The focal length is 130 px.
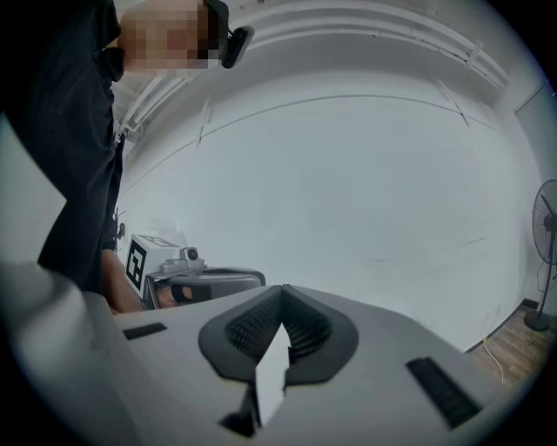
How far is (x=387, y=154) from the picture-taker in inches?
22.24

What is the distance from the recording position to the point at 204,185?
2.992 feet

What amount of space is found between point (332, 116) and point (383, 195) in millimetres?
572

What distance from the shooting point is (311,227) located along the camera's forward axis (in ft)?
2.188

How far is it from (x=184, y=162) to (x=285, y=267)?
1.278 m

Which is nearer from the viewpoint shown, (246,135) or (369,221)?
(369,221)

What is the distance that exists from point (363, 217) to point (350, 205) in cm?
9.0

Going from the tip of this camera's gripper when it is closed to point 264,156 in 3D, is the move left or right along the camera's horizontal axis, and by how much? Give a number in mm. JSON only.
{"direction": "left", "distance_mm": 86}

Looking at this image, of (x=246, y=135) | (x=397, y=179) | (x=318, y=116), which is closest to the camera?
(x=397, y=179)

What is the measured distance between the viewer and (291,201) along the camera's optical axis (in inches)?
27.86

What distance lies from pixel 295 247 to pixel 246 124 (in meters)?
0.945

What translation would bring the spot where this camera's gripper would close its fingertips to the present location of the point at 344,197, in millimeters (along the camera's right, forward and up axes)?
(342, 522, 176)

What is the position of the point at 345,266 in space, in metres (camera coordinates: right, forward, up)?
(0.332, 0.601, -0.230)

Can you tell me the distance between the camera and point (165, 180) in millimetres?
1118

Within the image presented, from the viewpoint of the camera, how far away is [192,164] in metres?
0.985

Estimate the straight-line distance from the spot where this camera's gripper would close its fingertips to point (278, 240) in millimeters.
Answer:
605

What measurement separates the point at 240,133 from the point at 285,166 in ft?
1.562

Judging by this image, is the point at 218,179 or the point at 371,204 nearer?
the point at 371,204

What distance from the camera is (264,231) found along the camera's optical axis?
737mm

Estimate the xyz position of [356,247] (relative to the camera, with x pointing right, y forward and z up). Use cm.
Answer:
(38.5, 59.4, -13.2)

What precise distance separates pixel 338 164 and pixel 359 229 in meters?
0.362

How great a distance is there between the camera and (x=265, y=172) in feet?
2.510

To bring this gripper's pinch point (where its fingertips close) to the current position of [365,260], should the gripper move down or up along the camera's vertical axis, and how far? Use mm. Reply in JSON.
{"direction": "down", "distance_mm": 145}

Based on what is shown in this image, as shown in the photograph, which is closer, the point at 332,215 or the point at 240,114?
the point at 332,215

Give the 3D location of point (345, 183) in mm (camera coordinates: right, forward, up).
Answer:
(345, 631, 198)

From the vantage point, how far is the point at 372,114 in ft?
1.940

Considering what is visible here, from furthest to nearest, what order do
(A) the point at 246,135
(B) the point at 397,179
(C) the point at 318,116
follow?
(A) the point at 246,135 → (C) the point at 318,116 → (B) the point at 397,179
